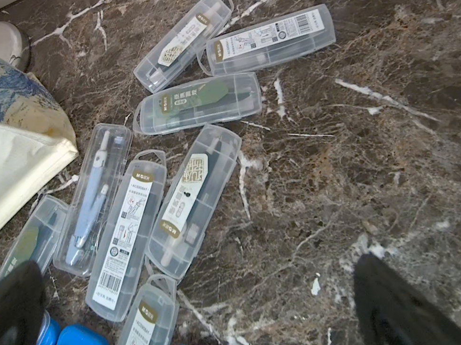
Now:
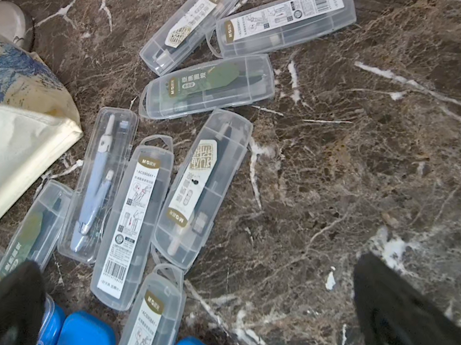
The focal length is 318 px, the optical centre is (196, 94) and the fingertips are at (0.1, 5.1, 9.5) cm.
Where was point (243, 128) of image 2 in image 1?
[233, 142]
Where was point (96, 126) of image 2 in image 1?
[91, 142]
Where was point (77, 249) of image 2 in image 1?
[72, 263]
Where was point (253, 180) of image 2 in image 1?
[242, 192]
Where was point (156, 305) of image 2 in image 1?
[150, 314]
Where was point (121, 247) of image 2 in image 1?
[115, 259]
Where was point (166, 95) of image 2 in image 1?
[159, 111]
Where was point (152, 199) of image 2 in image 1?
[146, 212]
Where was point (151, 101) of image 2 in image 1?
[145, 117]
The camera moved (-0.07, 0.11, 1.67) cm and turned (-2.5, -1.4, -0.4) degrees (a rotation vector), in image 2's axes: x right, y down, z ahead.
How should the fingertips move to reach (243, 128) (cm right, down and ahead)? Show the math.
In image 1: (233, 142)
Lens distortion: small
Corrected for the turn = (233, 142) rotated by (2.5, 1.4, 0.4) degrees = (240, 128)
Parallax in x = 240 - 243 = -3 px, too small to triangulate
Depth by eye ≈ 28.0 cm
Right of the camera ≈ 4.1 cm
Down from the camera ≈ 2.8 cm
From the fingertips = (right, down, depth) - fingertips = (4.1, 2.8, 28.0) - (0.1, 5.1, 9.5) = (4.0, -2.3, 18.5) cm
Would closing now pinch that exact spot? no
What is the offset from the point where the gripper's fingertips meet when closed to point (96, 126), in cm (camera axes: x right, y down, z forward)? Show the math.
In image 1: (91, 142)
Lens distortion: small
Corrected for the turn = (91, 142) rotated by (2.5, 1.4, 0.4) degrees = (100, 127)
Parallax in x = 100 - 96 = 4 px, too small to triangulate
Depth by eye ≈ 33.4 cm
Right of the camera ≈ -10.5 cm
Down from the camera ≈ 3.2 cm
From the fingertips = (right, down, depth) - fingertips = (-10.5, 3.2, 33.4) - (0.1, 5.1, 9.5) = (-10.6, -1.9, 23.9) cm
Would closing now pinch that exact spot? no
